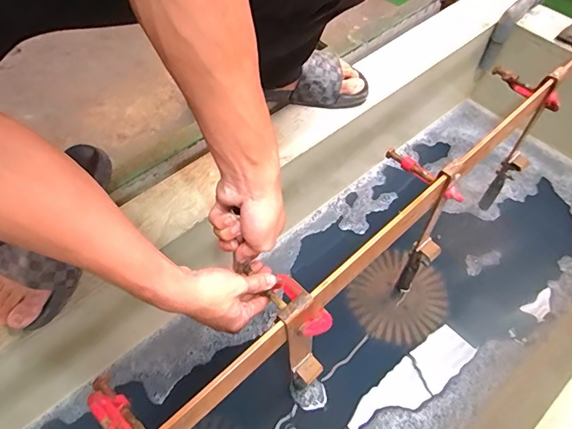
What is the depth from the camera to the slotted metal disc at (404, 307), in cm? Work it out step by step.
Edges: (370, 263), (435, 331)
Real size across the view ≈ 19.1 cm
Size in pixels = sqrt((435 - 370)^2 + (331 - 263)^2) = 94 px
Focal length ≈ 410 px
Distance = focal length * real size / size in pixels = 410 * 19.1 / 94 = 83.3 cm
